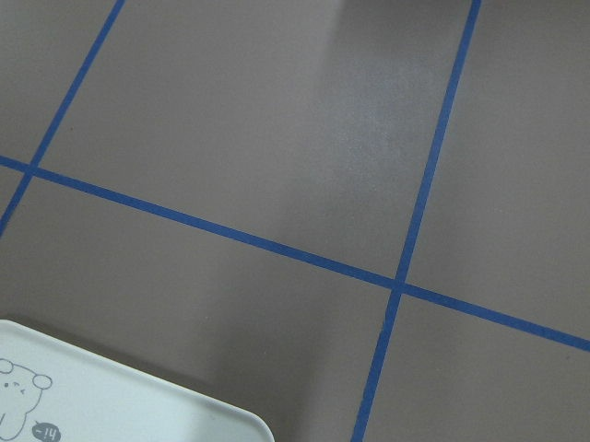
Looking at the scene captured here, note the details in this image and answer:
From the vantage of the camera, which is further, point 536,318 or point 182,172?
point 182,172

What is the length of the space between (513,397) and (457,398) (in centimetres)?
4.9

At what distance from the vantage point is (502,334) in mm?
395

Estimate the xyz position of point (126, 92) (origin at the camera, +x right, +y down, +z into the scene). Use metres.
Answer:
(-0.189, -0.142, 0.476)

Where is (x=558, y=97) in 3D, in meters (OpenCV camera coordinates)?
(0.282, -0.132, 0.455)

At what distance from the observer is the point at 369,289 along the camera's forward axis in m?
0.410

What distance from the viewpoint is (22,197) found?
1.468 feet

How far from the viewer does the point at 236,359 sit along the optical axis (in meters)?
0.398

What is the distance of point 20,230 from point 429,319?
0.420m

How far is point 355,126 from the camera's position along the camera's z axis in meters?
0.455

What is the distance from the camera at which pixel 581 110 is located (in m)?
0.451

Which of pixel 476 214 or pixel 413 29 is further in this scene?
pixel 413 29

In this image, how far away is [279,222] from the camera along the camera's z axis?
0.431 meters

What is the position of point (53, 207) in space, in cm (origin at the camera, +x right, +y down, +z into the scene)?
(-25.3, -1.2, 44.4)

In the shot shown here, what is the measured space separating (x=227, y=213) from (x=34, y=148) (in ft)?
0.745

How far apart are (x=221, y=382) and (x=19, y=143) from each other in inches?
13.33

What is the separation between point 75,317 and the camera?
41.3 cm

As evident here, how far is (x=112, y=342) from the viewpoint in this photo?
0.406 metres

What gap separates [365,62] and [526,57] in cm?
17.8

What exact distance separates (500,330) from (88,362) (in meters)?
0.387

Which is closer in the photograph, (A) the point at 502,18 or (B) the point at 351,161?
(B) the point at 351,161
